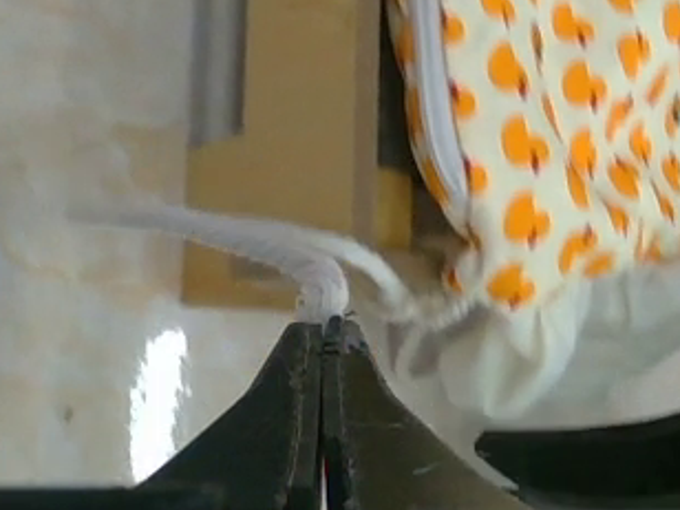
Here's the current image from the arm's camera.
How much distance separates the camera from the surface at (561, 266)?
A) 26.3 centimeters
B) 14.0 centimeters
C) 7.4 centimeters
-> A
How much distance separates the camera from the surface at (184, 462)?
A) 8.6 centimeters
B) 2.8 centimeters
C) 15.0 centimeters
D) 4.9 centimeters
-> A
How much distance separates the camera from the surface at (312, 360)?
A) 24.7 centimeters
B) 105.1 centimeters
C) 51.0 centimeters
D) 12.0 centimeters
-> D
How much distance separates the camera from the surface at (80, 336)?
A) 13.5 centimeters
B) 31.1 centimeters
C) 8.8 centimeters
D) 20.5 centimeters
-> B
